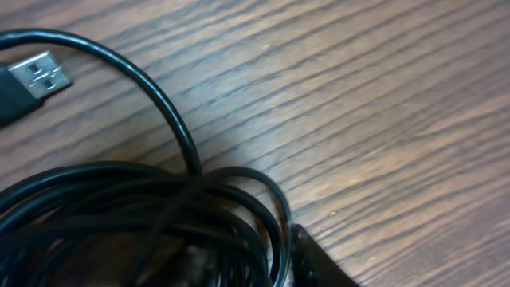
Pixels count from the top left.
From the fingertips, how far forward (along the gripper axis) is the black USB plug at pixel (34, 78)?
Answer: I'd say 2.2cm.
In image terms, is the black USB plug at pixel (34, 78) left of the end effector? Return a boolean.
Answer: true
